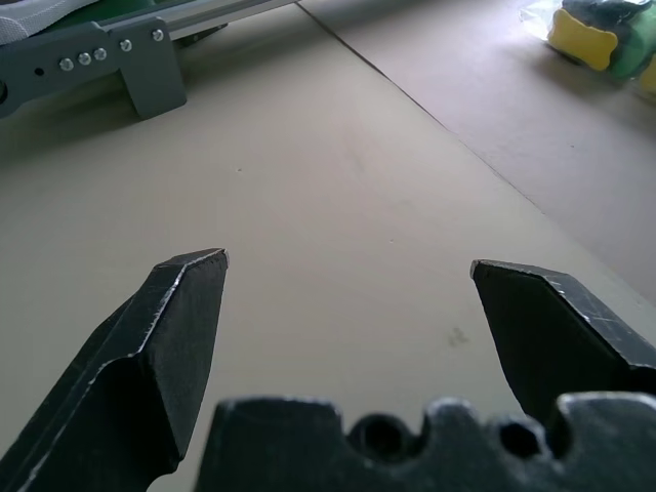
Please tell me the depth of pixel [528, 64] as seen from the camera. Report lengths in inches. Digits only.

15.3

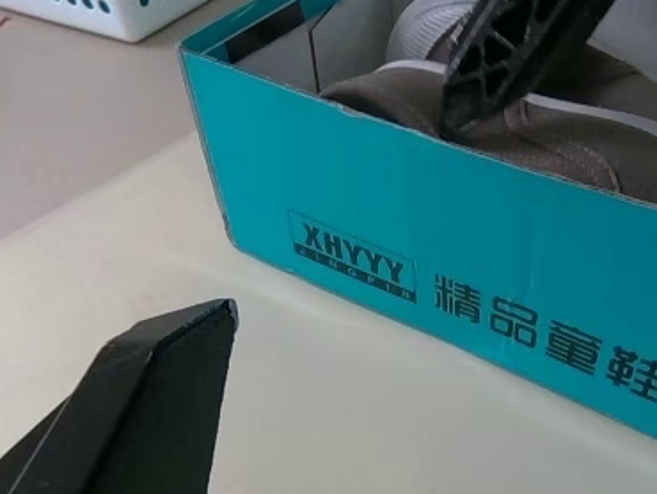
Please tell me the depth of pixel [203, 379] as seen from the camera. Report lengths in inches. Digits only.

3.6

